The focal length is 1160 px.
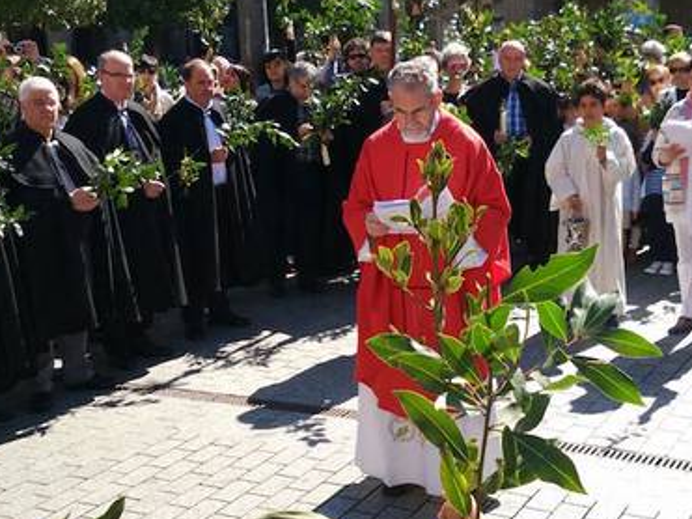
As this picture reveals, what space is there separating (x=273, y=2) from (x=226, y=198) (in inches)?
1273

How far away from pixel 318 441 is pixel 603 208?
2930 millimetres

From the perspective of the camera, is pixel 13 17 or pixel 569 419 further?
pixel 13 17

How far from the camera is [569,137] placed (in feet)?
26.7

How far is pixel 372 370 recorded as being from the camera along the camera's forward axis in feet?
17.9

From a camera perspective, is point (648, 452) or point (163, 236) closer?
point (648, 452)

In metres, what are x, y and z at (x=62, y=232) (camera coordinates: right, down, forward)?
(-1.76, -0.17, 7.25)

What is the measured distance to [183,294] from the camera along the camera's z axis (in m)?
8.41

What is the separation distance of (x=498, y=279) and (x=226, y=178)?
14.3 ft

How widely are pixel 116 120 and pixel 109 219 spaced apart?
78cm

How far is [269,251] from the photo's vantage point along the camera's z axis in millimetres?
9981

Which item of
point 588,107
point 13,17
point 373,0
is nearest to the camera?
point 588,107

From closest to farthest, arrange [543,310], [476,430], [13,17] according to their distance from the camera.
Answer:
1. [543,310]
2. [476,430]
3. [13,17]

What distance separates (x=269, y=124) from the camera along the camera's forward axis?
9236 millimetres

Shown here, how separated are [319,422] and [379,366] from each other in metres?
1.44

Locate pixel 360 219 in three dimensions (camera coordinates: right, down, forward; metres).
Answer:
(0.07, -0.19, 5.55)

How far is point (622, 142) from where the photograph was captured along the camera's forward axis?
8149mm

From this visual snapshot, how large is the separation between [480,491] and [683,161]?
21.9ft

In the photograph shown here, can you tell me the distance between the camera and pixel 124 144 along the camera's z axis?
26.3 feet

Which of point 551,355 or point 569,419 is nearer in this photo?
point 551,355

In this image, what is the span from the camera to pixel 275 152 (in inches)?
396

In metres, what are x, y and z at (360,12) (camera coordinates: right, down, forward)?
(0.13, -2.12, 9.97)

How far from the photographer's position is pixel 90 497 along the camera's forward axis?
5703 mm
